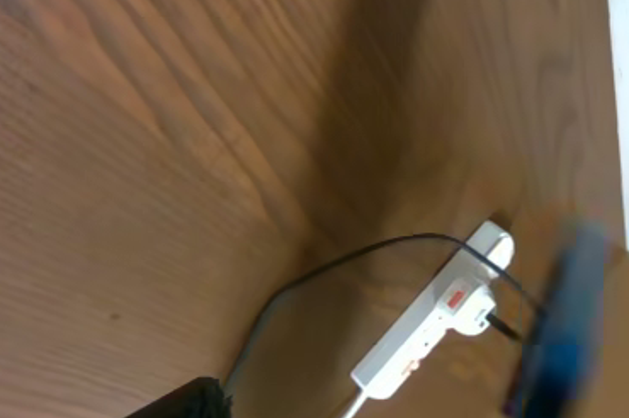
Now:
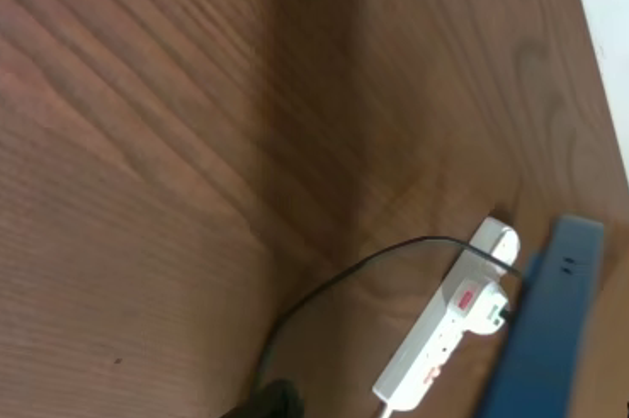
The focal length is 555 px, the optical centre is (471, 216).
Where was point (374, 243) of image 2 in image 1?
[378, 233]
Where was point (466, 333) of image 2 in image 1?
[449, 331]
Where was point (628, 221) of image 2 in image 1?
[616, 241]
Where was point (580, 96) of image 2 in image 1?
[593, 114]
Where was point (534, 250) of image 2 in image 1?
[525, 258]
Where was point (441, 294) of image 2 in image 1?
[431, 290]
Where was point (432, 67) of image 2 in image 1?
[460, 68]
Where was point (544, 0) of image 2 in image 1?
[575, 18]
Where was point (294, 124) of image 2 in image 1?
[321, 107]
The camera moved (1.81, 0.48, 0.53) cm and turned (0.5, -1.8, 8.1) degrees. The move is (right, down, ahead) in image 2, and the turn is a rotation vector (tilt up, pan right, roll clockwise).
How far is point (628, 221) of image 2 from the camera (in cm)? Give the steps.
Same point in image 1: (616, 241)
Lens distortion: small
Corrected for the turn = (616, 241) rotated by (-0.5, 1.8, -8.1) degrees = (637, 224)
Disparity in x = 637 − 628 = 9 px, too small to triangulate
Depth by eye ≈ 91.6 cm
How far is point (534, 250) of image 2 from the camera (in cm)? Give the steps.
Same point in image 1: (525, 258)
Lens distortion: small
Corrected for the turn = (525, 258) rotated by (-0.5, 1.8, -8.1) degrees = (548, 254)
Disparity in x = 548 − 534 = 14 px
Pixels from centre = 548 − 471 = 77 px
Depth = (focal length × move right − pixels from centre × move ahead) / disparity = (555 × 1.81 − 77 × 0.53) / 14 = (1004.55 − 40.81) / 14 = 963.74 / 14 = 68.8 cm
